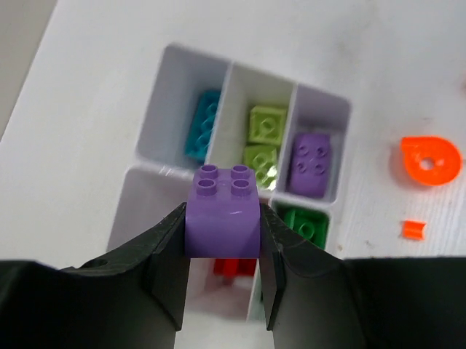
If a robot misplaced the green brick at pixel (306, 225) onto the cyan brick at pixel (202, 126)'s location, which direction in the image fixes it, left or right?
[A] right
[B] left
[A] right

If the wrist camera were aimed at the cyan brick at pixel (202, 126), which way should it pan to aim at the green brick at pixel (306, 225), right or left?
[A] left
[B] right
[B] right

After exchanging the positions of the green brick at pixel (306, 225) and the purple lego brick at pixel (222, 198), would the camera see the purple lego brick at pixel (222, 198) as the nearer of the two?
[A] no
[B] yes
[A] no

